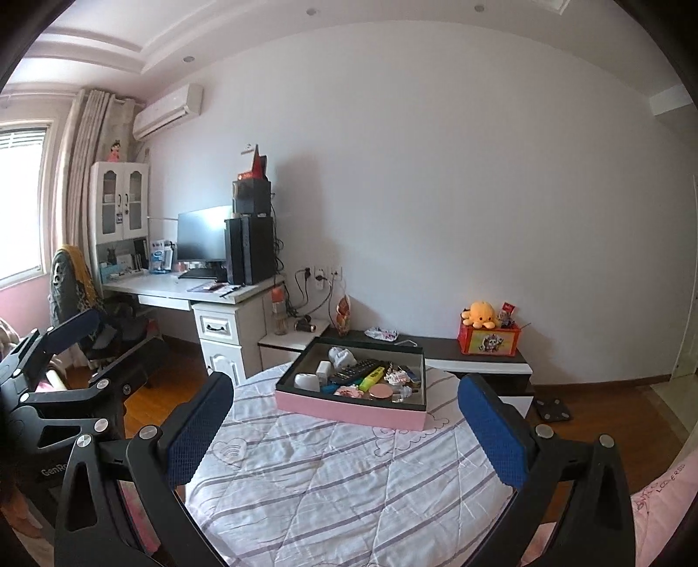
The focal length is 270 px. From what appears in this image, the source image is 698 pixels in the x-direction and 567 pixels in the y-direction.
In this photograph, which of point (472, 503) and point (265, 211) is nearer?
point (472, 503)

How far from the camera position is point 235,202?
4.316 feet

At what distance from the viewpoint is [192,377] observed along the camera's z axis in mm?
1689

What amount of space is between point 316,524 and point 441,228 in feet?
4.705

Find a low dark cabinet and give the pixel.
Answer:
(476, 360)

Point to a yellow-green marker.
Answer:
[371,378]

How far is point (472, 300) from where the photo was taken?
143.1 centimetres

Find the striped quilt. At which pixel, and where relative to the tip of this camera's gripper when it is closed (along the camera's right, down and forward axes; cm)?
(326, 489), offset (-2.4, 22.7, 17.5)

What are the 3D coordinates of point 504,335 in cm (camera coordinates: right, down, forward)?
(84.5, 19.2, 123.1)

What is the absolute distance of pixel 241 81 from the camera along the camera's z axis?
1.403 m

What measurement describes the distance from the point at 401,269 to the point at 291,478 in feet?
4.291

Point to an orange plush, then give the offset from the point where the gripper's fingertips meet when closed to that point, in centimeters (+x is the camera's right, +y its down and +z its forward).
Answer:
(479, 314), offset (69.6, 4.5, 113.3)

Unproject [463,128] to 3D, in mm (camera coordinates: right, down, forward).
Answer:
(679, -970, 1197)

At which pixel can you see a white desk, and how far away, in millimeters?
[196, 287], 1346 millimeters

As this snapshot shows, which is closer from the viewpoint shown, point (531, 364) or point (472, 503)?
point (472, 503)

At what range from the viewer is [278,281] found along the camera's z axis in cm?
160.2

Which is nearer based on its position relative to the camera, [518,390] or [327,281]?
[518,390]

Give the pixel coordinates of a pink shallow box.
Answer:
(349, 410)

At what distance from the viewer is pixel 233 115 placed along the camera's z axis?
4.878 ft

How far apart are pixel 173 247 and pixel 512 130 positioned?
8.328 ft

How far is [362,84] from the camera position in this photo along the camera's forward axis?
4.114 ft

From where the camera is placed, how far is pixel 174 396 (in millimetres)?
1453

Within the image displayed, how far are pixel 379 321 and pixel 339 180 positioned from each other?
33.85 inches
